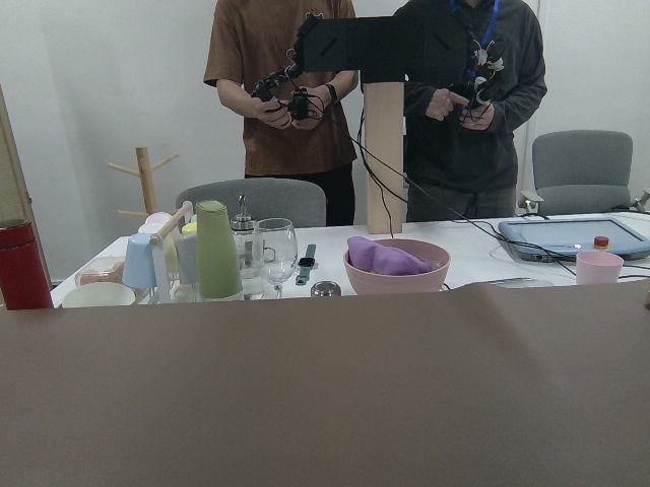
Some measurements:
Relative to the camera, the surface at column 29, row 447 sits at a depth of 43.6 centimeters.
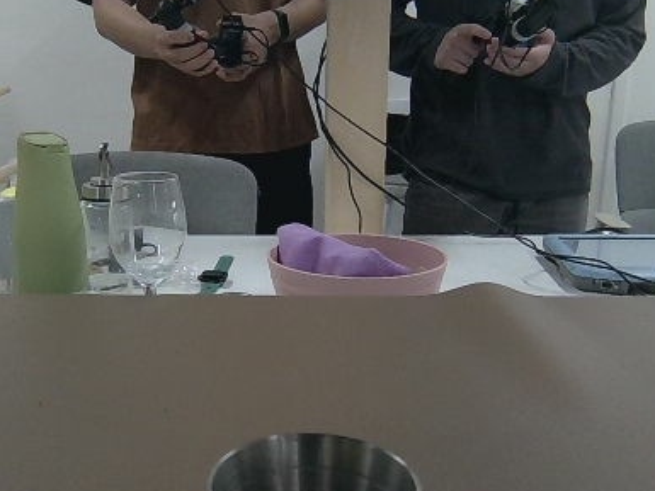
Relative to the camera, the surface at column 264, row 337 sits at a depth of 59.2 centimeters.
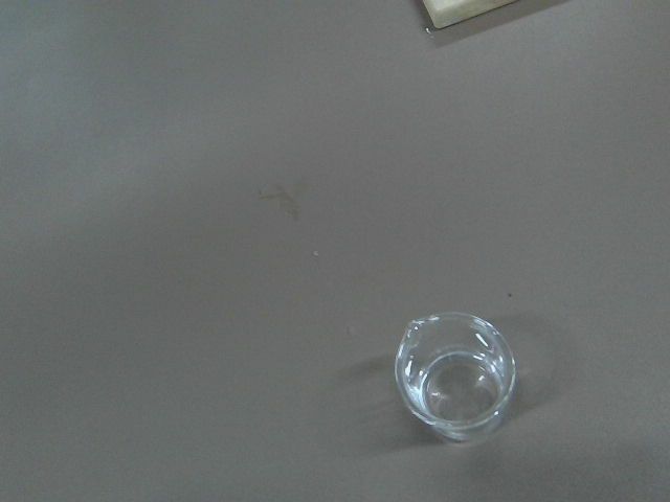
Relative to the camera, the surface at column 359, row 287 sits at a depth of 30.5 centimeters.
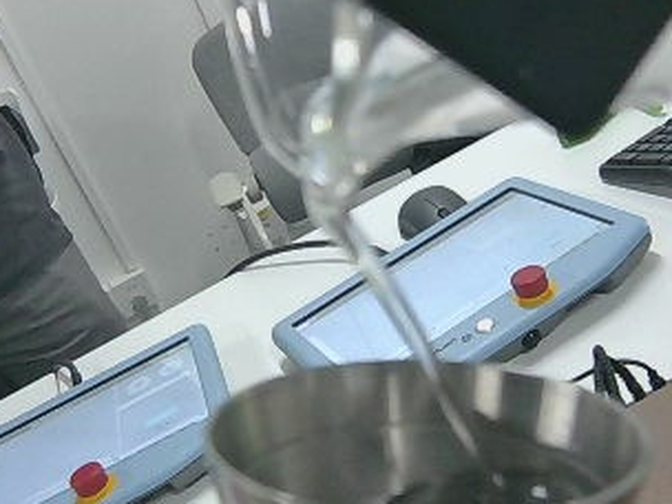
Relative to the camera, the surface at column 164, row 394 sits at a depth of 93.7 centimeters.
